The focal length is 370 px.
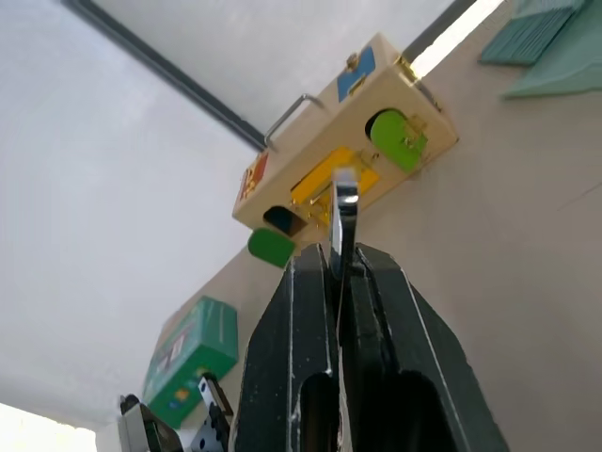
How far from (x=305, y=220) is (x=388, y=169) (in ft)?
0.461

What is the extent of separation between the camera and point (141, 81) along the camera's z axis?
0.789m

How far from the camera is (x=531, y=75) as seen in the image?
390 mm

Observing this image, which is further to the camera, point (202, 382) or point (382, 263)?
point (202, 382)

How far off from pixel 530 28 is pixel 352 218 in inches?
19.53

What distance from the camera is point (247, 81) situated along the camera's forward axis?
79.8cm

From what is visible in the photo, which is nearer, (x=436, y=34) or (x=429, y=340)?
(x=429, y=340)

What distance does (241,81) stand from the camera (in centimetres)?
79.9

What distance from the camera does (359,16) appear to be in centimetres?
70.2

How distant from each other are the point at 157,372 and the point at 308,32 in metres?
0.696

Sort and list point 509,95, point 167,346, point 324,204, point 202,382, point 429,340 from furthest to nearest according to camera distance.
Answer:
1. point 167,346
2. point 324,204
3. point 509,95
4. point 202,382
5. point 429,340

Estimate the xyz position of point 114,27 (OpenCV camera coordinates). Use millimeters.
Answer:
(-370, -407, 741)

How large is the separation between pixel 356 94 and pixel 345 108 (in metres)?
0.019

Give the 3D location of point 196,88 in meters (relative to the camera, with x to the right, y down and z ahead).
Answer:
(-0.222, -0.309, 0.812)

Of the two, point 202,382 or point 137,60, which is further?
point 137,60

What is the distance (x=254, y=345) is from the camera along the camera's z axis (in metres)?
0.064

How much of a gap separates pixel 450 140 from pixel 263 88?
484 mm

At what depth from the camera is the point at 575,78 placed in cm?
34.0

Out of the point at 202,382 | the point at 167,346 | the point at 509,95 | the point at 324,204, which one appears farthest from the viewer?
the point at 167,346

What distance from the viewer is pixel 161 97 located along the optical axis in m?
0.807

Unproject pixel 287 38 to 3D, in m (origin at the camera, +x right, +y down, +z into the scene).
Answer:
(-0.019, -0.381, 0.738)

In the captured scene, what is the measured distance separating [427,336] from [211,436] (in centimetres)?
22.1

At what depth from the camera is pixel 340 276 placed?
7.3 centimetres
